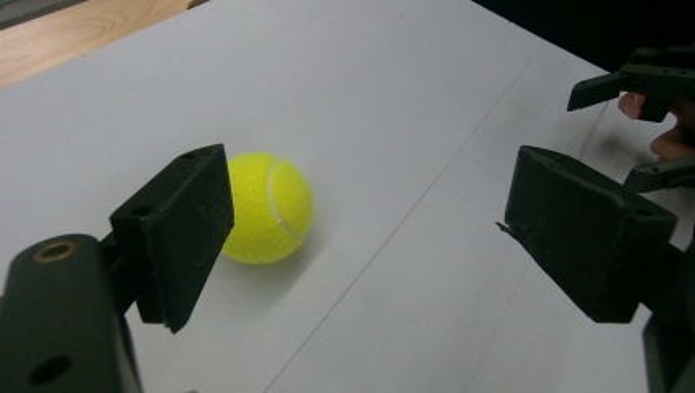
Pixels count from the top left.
(1) What distance separates the spot at (626, 308) from the camera, in inches?
Solution: 2.9 inches
(2) At what distance from the camera does the spot at (27, 262) appear, in inches?
Solution: 2.4 inches
(3) Which one is more in the foreground, the spot at (420, 87) or the spot at (528, 313)?
Solution: The spot at (528, 313)
(4) The spot at (618, 361) or the spot at (581, 117), which one's closer?
Solution: The spot at (618, 361)
(5) depth of the spot at (420, 71)
In inches, please.
Solution: 14.5 inches
